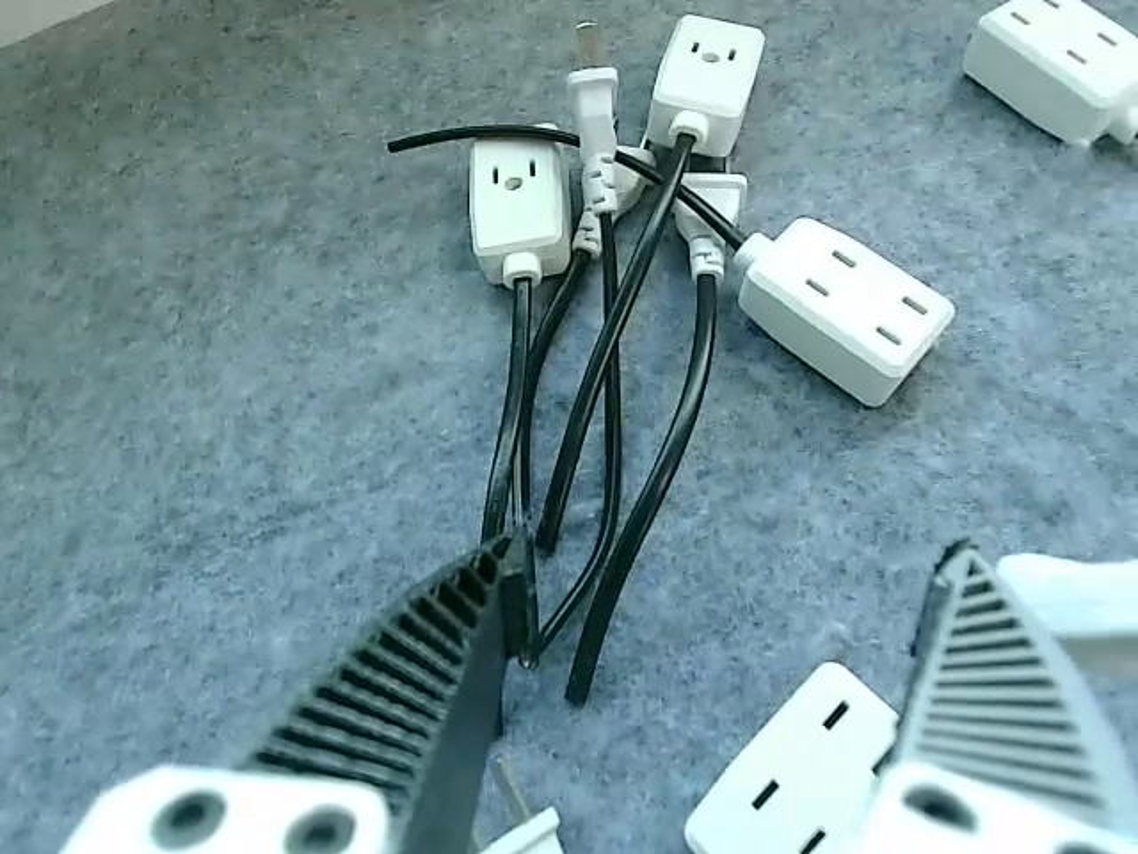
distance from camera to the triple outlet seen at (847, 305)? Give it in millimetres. about 208 mm
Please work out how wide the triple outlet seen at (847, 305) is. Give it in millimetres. about 33 mm
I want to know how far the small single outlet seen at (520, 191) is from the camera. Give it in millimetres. about 247 mm
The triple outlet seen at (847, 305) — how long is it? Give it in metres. about 0.055 m
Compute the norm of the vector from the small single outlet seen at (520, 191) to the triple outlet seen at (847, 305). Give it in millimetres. about 104 mm
